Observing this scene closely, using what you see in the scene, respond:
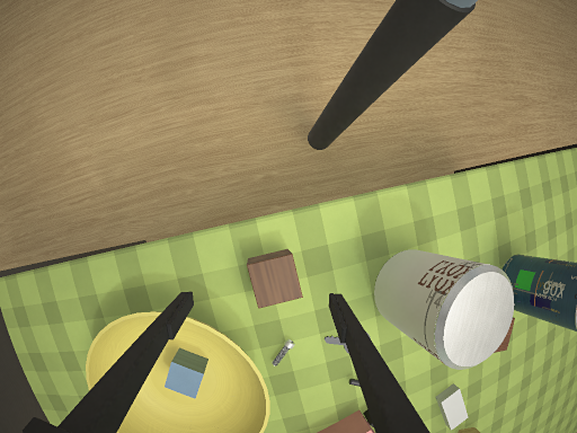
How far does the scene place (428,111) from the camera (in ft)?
3.757

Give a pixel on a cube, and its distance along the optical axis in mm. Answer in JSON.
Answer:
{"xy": [274, 277], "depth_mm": 215}

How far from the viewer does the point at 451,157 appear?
3.793 feet

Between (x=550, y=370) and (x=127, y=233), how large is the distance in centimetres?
128.2

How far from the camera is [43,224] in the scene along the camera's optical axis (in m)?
0.966

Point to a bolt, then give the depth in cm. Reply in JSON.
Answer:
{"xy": [283, 351], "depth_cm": 24.4}

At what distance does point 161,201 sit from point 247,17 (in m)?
0.856

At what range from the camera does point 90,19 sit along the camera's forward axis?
0.977 metres

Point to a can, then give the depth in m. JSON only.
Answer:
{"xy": [446, 305], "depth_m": 0.153}

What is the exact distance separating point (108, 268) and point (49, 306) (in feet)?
0.312

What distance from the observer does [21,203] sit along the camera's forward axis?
95.0 cm

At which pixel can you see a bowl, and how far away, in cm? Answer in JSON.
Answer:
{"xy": [171, 412], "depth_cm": 23.2}

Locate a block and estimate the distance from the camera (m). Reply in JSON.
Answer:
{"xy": [452, 406], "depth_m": 0.258}

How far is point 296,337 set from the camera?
252 millimetres

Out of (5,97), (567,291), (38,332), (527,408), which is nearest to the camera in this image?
(567,291)

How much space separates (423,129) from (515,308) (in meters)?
1.065

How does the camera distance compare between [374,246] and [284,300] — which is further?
[374,246]

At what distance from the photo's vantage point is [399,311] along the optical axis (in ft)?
0.668

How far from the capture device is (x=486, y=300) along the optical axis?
15.4cm

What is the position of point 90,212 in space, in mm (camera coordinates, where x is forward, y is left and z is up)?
(995, 793, 16)

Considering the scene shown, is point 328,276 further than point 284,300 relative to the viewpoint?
Yes

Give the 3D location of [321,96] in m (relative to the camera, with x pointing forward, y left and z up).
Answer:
(1.093, -0.132, 0.475)
